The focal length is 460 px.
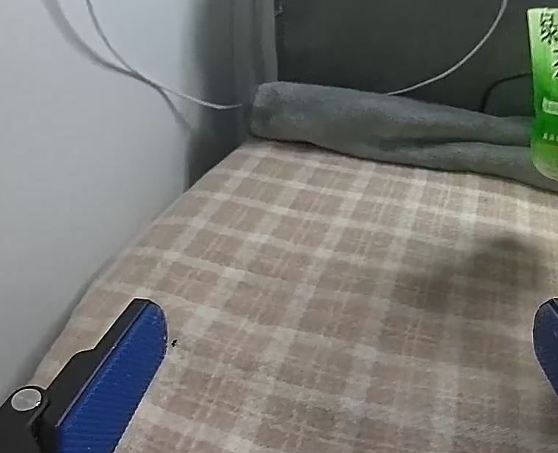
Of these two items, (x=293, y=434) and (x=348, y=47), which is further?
(x=348, y=47)

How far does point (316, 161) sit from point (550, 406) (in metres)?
0.29

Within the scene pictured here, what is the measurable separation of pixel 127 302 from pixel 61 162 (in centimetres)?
10.9

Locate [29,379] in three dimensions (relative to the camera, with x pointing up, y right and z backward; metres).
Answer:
(-0.119, -0.192, -0.295)

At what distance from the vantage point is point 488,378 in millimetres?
228

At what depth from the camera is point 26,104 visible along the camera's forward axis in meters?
0.25

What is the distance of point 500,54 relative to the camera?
0.37 m

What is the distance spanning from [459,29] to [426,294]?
25.6 cm

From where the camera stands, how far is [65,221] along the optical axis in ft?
1.03

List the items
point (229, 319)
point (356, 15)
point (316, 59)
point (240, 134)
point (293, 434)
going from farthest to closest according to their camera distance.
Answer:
point (240, 134), point (316, 59), point (356, 15), point (229, 319), point (293, 434)

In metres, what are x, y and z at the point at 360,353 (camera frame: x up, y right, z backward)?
(-0.073, 0.044, -0.250)

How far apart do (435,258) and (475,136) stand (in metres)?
0.15

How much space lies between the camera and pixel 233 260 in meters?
0.32

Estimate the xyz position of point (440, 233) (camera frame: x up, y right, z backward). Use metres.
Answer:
(-0.007, 0.123, -0.333)

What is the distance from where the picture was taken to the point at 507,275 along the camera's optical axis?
293 millimetres

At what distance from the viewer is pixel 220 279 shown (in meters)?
0.30

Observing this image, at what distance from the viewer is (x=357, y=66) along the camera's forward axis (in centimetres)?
43.7

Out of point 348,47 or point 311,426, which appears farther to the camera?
point 348,47

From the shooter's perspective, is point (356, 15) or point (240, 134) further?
point (240, 134)

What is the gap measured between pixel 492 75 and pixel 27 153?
0.40m

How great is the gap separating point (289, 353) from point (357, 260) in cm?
9.3

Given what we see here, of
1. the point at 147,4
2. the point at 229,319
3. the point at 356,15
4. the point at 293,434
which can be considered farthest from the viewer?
the point at 356,15

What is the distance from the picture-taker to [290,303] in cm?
28.3
